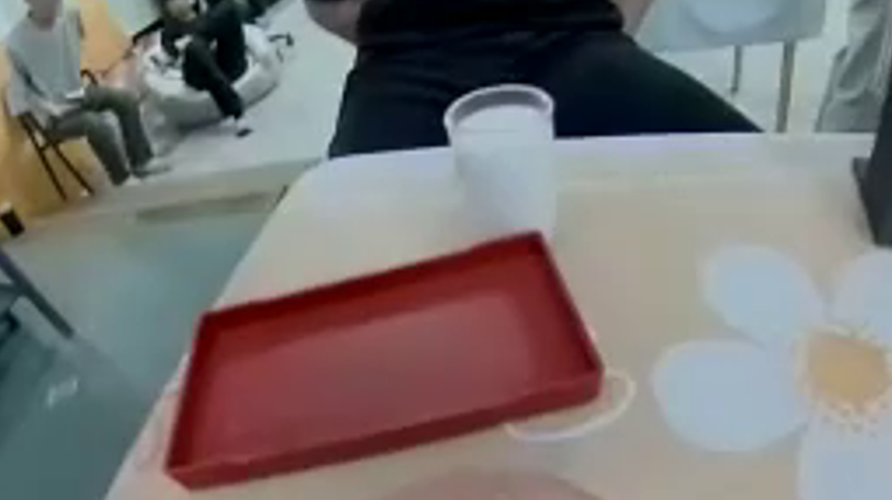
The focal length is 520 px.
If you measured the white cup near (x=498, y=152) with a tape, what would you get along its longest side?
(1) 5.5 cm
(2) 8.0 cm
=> 2
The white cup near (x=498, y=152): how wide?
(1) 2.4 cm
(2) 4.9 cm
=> 2
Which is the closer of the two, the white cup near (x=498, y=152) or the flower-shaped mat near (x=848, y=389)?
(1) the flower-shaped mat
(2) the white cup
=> 1
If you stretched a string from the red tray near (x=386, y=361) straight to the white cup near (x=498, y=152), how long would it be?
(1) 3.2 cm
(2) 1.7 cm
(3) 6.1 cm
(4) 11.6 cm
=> 4
